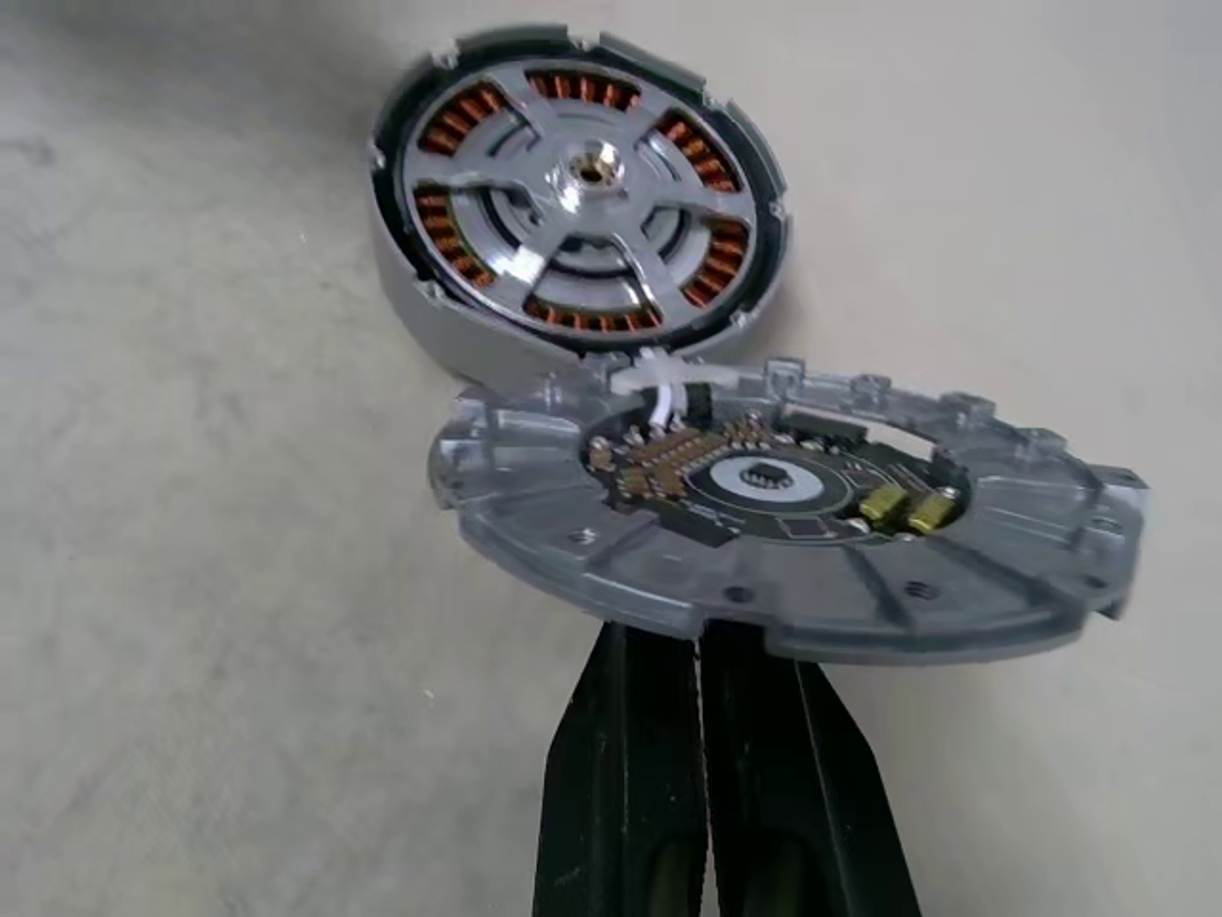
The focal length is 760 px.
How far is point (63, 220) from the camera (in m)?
0.154
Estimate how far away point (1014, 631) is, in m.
0.066
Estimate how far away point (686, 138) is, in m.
0.175
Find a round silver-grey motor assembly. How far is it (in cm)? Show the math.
Position in the image: (575, 205)
Edge pixels: (374, 224), (780, 172)
Size in pixels = sqrt((780 - 374)**2 + (224 - 172)**2) = 409 px
Real size ~ 9.3 cm
Depth = focal length * real size / size in pixels = 760 * 9.3 / 409 = 17.3 cm
